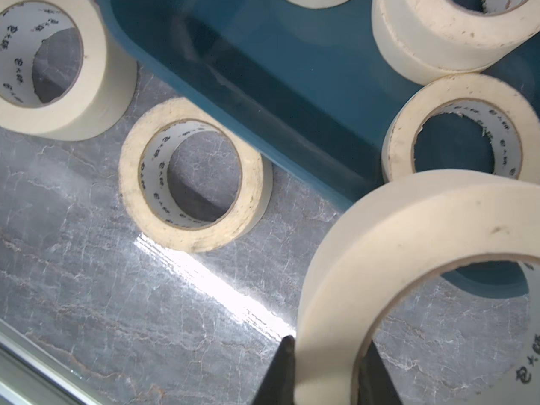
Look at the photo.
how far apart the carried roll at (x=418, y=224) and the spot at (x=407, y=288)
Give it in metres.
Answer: 0.017 meters.
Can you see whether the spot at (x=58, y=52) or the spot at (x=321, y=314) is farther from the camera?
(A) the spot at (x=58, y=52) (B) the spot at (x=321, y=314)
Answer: A
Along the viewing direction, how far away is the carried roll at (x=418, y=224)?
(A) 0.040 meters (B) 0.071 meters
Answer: B
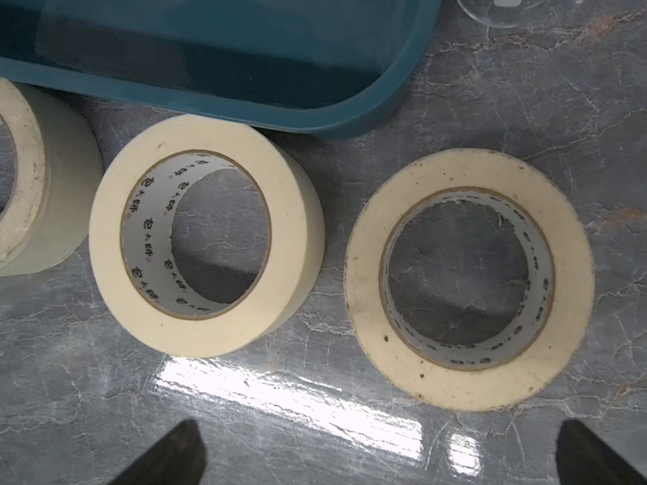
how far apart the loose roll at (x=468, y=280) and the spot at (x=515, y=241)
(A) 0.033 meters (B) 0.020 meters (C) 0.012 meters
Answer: A
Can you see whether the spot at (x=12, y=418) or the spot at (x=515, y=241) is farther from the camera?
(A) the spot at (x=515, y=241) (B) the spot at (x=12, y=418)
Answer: B
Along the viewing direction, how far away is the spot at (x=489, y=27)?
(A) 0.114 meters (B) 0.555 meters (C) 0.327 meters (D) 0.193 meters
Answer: D
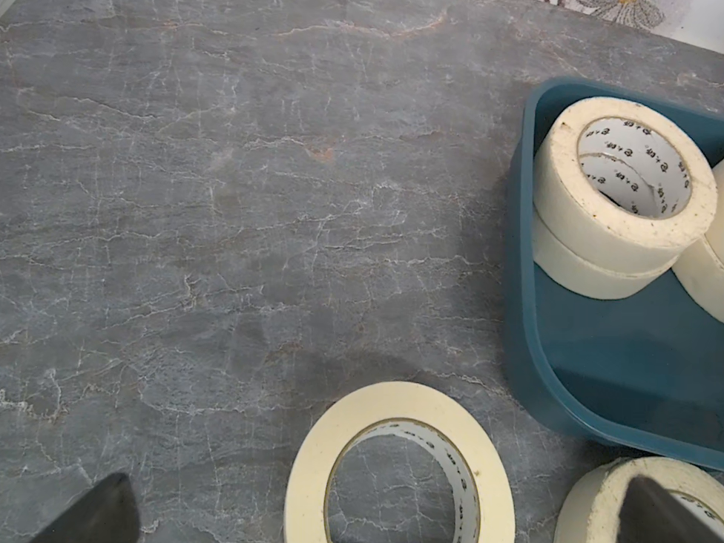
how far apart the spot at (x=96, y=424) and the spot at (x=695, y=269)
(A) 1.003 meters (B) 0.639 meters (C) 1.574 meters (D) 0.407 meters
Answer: D
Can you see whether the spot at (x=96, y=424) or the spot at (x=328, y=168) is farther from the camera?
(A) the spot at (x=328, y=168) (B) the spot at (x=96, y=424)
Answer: A
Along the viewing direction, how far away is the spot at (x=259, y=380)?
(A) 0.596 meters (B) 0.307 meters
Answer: B
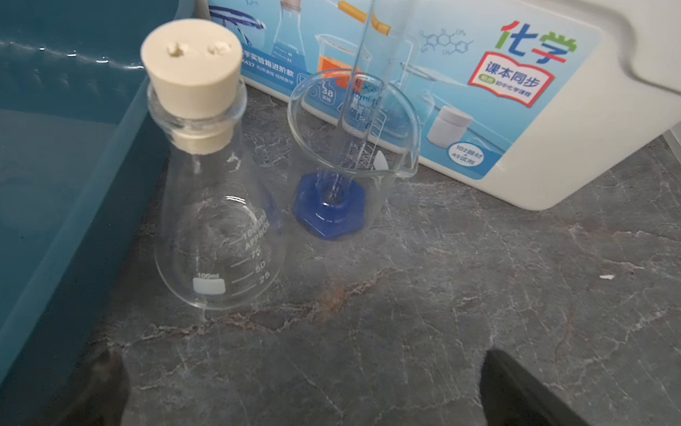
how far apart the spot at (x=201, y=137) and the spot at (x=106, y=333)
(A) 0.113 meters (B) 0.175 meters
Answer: A
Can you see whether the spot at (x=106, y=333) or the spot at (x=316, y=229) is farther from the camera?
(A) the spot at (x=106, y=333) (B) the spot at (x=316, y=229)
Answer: B
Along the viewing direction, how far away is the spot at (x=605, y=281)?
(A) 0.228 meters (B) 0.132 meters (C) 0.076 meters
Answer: A
